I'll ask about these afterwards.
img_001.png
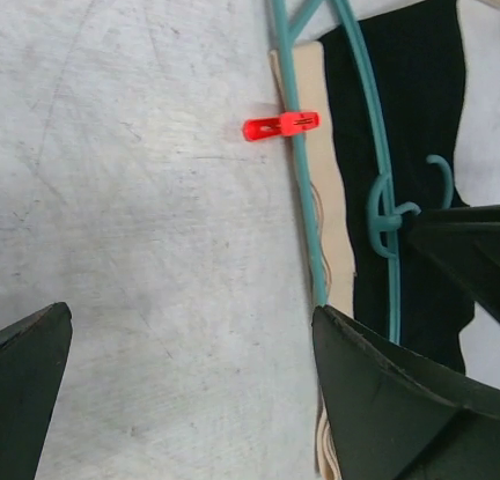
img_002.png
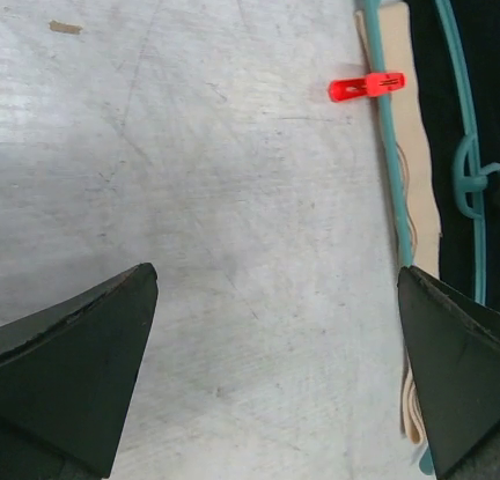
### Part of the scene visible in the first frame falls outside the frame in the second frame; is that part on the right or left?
Right

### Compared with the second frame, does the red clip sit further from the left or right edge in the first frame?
Right

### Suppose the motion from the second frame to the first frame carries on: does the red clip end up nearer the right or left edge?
Left

